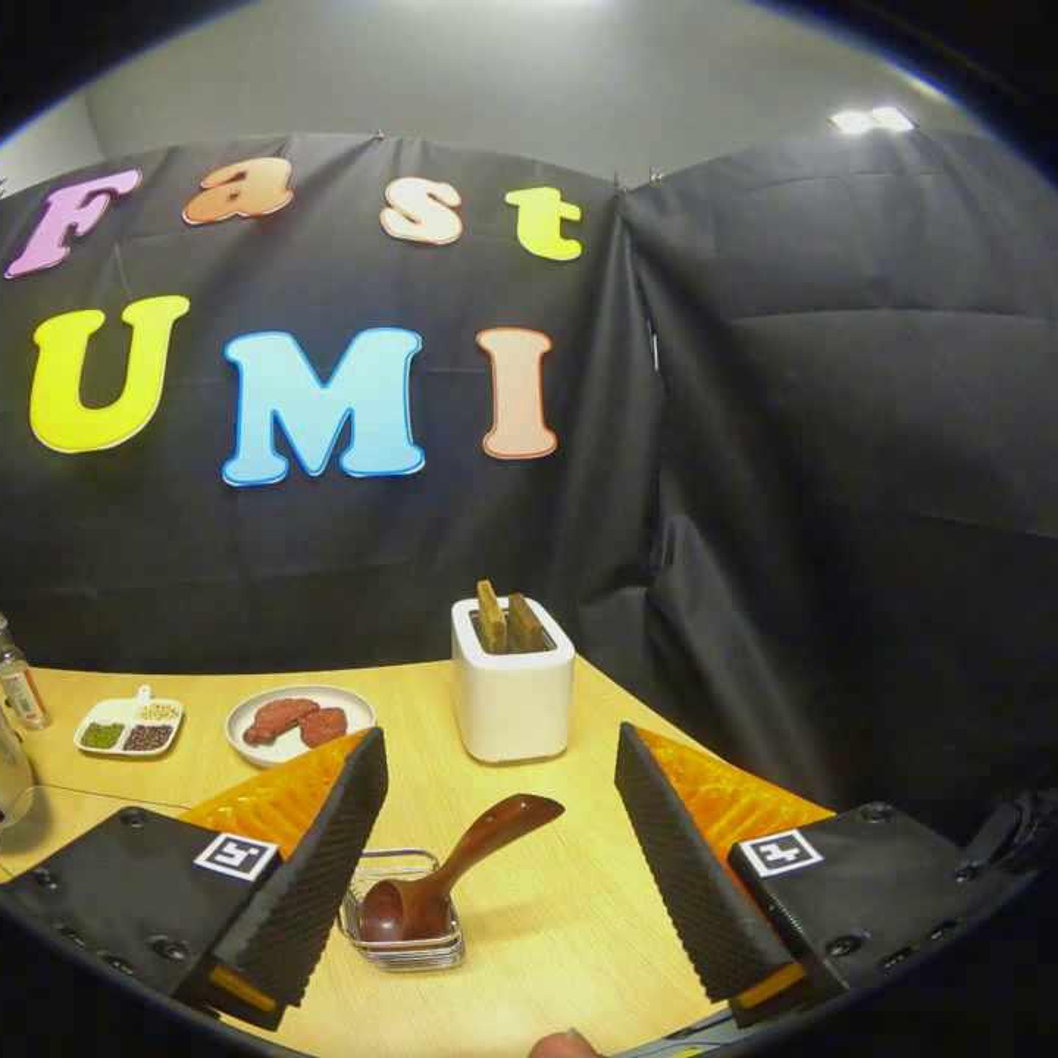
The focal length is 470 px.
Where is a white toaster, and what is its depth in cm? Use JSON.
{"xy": [513, 691], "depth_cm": 45.4}
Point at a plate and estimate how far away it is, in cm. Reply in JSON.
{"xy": [253, 745], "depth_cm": 47.8}
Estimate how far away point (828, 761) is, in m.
0.60
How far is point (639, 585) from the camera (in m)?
1.02
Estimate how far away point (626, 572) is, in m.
1.02
